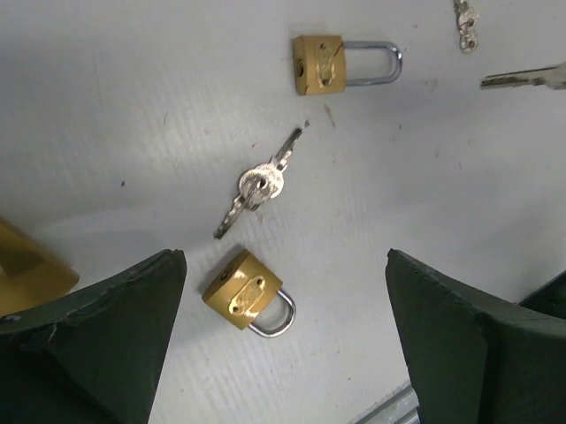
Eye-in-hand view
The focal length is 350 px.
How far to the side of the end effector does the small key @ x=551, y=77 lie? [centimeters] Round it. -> Estimate: 9cm right.
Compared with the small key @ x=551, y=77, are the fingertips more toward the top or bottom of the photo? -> The fingertips are closer to the bottom edge than the small key @ x=551, y=77.
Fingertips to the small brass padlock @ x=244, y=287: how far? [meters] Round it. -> My estimate: 0.05m.
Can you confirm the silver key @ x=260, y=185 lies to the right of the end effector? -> No
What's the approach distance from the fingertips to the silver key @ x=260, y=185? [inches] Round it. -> Approx. 2in.
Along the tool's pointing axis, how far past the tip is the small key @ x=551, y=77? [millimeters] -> 33mm along the approach axis.
